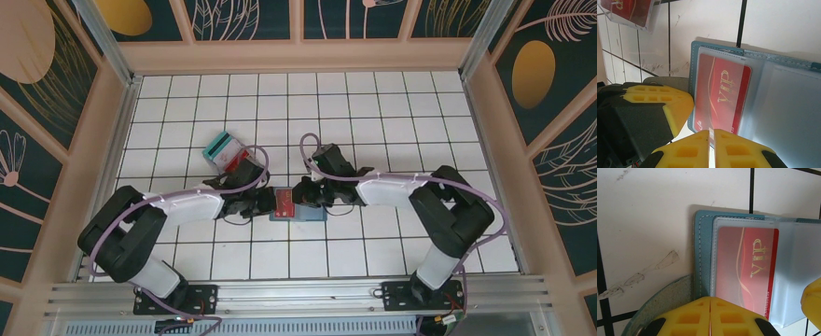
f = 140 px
how much do we translate the arm in the plane normal to the approach direction to target the red credit card at (747, 269)
1. 1.1 inches to the left; 0.6 inches up
2. 1.1 inches to the right; 0.6 inches up
Answer: 2. 1.1 inches to the right; 0.6 inches up
How far ahead of your fingertips is the red credit card at (747, 269), counting only the way the gripper faces?
Answer: 0.7 inches
